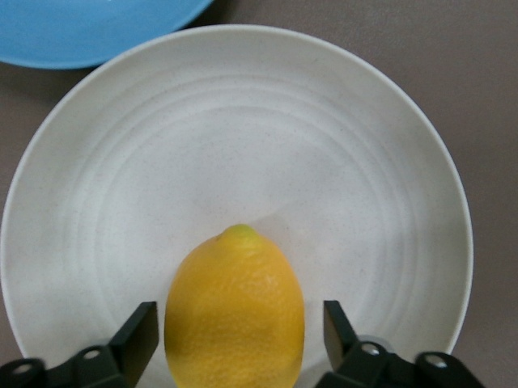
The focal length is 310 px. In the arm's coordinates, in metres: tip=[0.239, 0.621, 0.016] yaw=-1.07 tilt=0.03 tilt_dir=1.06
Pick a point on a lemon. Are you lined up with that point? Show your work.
Lemon: pixel (235, 310)
Spot straight below the gripper: (240, 309)
Gap right in the image ≈ 0.002 m
Gap up in the image ≈ 0.016 m
Image right, in the arm's axes = (cos(yaw), sin(yaw)) = (cos(-1.07), sin(-1.07)) = (0.480, -0.877)
Image up, in the arm's axes = (-sin(yaw), cos(yaw)) = (0.877, 0.480)
Move = gap right × image right + gap up × image up = 0.002 × (0.480, -0.877) + 0.016 × (0.877, 0.480) = (0.015, 0.006) m
Target = tip + move = (0.239, 0.621) + (0.015, 0.006) = (0.254, 0.627) m
Distance to move = √(0.015² + 0.006²) = 0.016 m
Lined up (within 0.02 m)? 0.016 < 0.02, so yes
